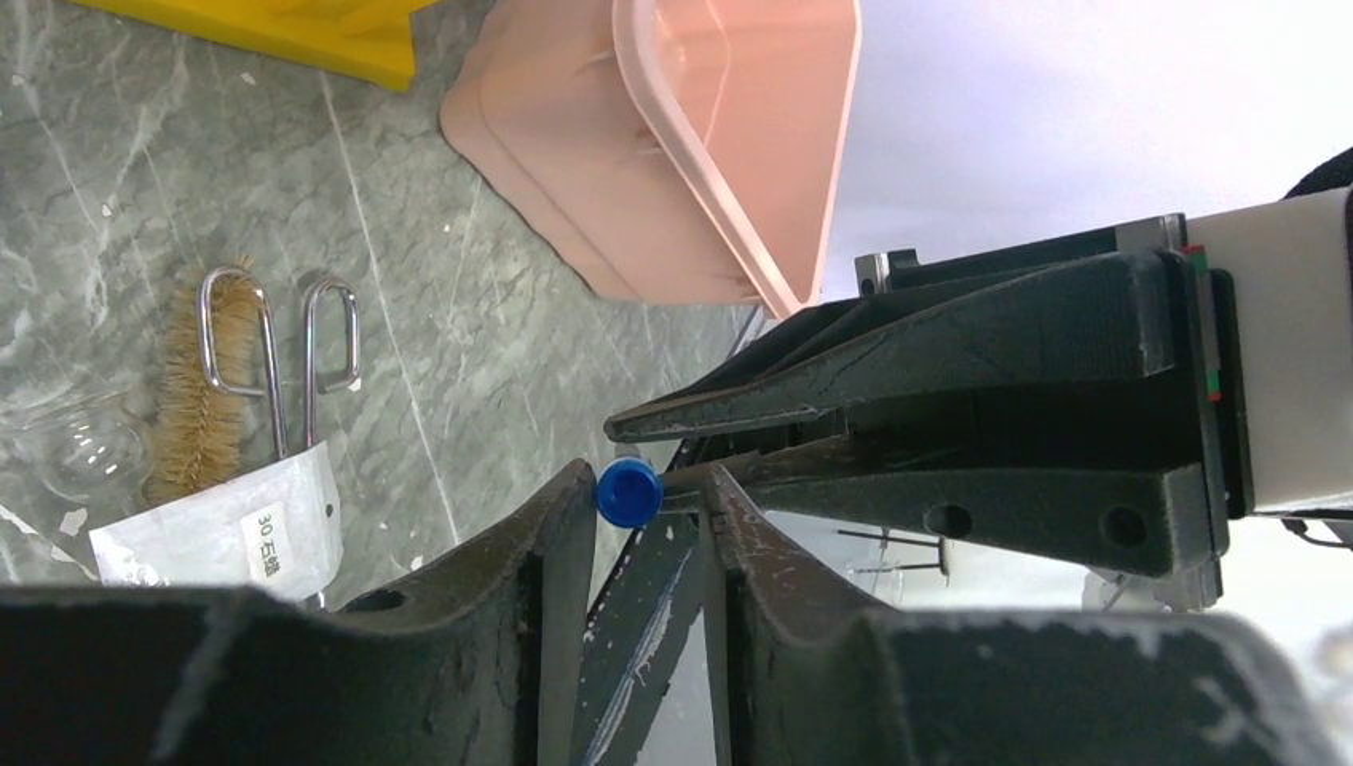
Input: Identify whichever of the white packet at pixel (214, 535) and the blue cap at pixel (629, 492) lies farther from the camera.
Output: The white packet sits farther back.
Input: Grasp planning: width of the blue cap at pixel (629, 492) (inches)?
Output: 0.5 inches
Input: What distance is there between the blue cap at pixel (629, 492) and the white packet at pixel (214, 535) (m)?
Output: It's about 0.185 meters.
